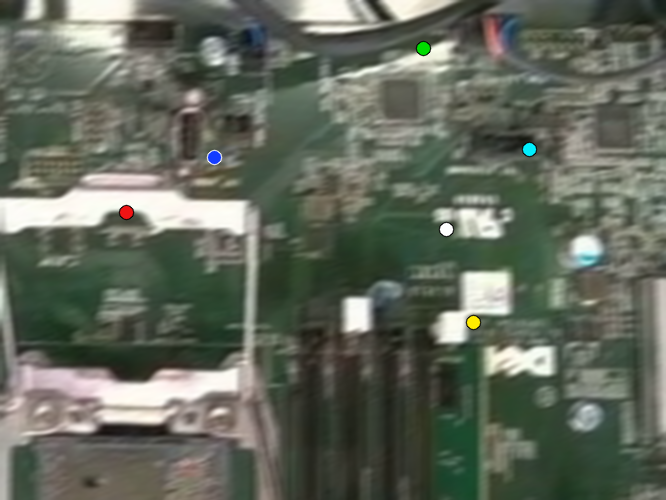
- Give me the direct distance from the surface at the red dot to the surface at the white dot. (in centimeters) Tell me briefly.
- About 8.6 cm.
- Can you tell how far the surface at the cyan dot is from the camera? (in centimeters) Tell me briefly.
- Looks like 28.2 cm.
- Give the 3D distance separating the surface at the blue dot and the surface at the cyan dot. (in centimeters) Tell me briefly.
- Best guess: 8.5 cm.
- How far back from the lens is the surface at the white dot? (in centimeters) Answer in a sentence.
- Its depth is about 27.8 cm.
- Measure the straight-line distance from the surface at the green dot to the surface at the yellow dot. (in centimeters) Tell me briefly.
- Estimated: 7.6 cm.
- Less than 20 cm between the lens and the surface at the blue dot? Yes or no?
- No.
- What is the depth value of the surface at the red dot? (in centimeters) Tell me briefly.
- Estimated at 26.5 cm.
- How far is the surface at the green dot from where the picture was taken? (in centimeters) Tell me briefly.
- 28.3 cm.
